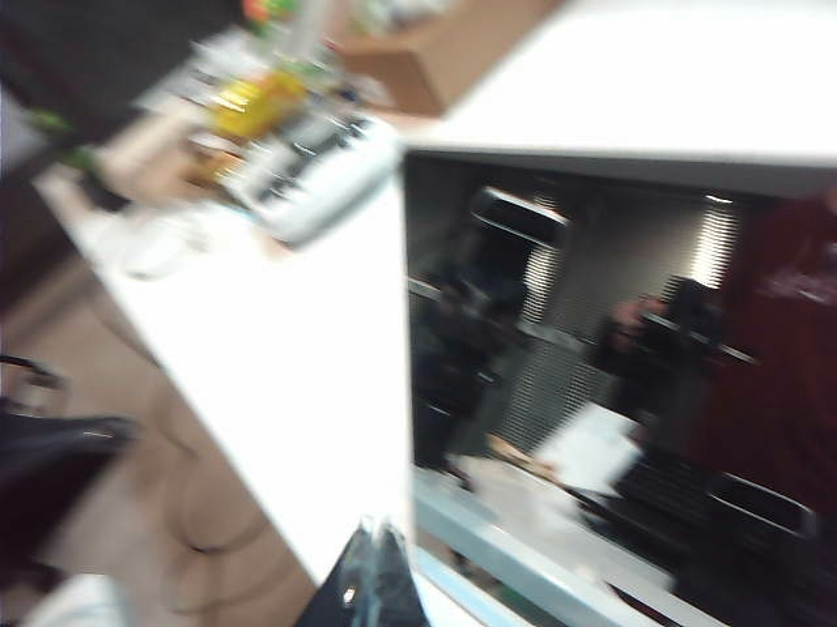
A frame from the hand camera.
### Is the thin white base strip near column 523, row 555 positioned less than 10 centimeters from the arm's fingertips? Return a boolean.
false

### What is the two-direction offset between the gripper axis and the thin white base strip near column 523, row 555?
right by 5.6 centimeters, down by 18.3 centimeters

